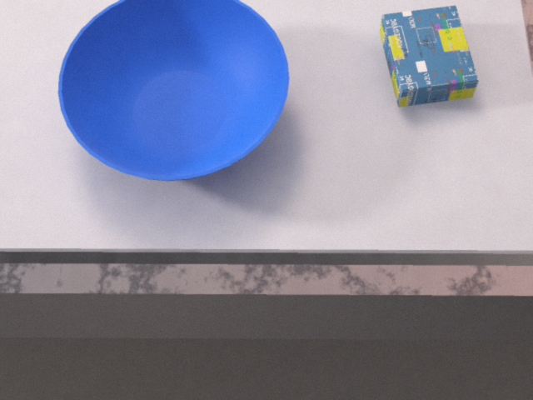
How far do you reckon the box at pixel column 427, row 56 is from the bowl at pixel column 173, row 86? Answer in mm. Just the number. 220
From the viewpoint of this shot, is the bowl at pixel column 173, row 86 under 580 mm away? (Y/N) N
depth of the box at pixel column 427, row 56
Answer in mm. Just the number. 720
Can you measure the point at column 519, row 164 to the point at column 110, row 212? Answer in mm. Just the number. 340
Compute the norm of the vector from the point at column 255, row 31 to the point at column 475, row 211. Answer in mm. Just the number. 236
the depth at the point at column 256, row 66? Answer in mm. Just the number. 721
